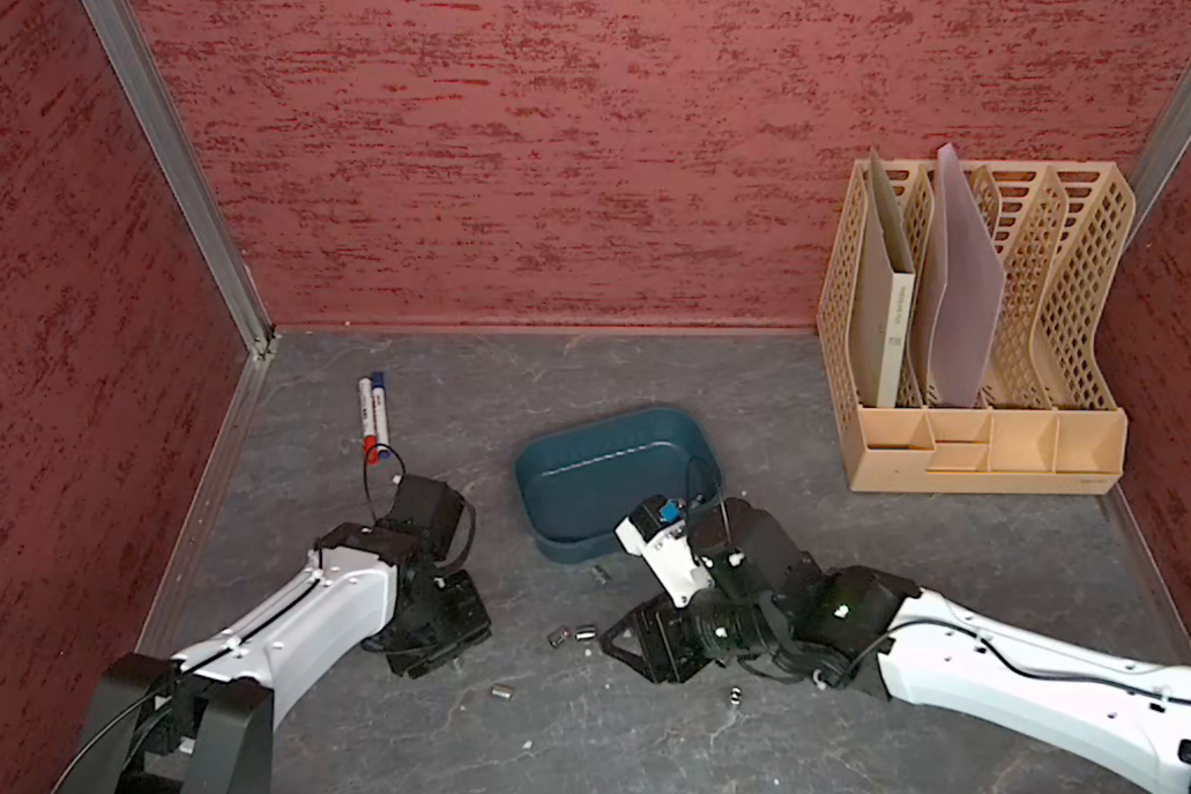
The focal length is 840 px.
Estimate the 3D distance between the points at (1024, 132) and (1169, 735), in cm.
79.2
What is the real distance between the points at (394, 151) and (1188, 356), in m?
0.990
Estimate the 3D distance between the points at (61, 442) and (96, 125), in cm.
34.1
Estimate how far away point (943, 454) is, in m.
1.006
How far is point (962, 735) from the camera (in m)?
0.876
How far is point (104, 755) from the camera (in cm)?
44.2
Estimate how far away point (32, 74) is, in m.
0.795
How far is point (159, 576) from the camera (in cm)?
102.6
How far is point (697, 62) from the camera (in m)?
0.939
